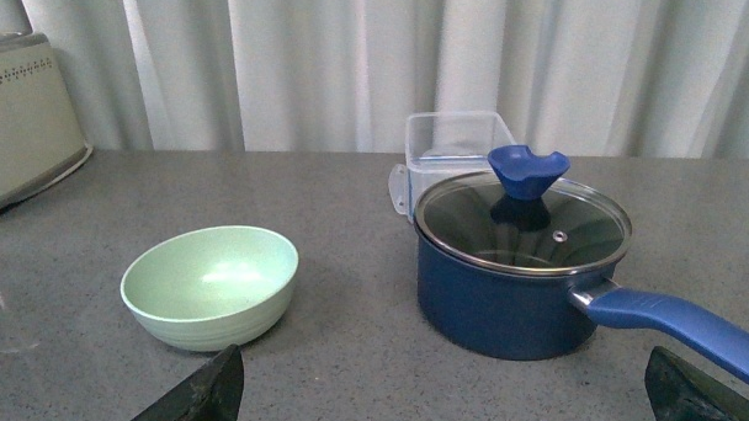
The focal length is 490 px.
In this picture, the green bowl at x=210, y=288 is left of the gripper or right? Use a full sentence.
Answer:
From the hand's current position, the green bowl at x=210, y=288 is to the left.
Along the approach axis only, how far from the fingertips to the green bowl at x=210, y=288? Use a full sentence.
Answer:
The approach depth from the fingertips to the green bowl at x=210, y=288 is about 281 mm.
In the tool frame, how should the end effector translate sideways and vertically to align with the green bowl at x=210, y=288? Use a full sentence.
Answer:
In the end effector's frame, pointing the fingers straight at the green bowl at x=210, y=288 calls for a shift of 173 mm left and 178 mm down.
